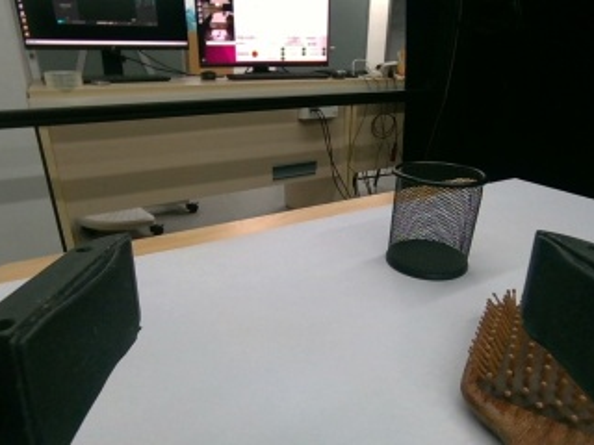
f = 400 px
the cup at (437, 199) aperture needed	7.5 centimeters.
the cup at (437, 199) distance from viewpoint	36.6 centimeters.
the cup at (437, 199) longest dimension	12.3 centimeters.
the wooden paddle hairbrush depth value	22.3 centimeters.
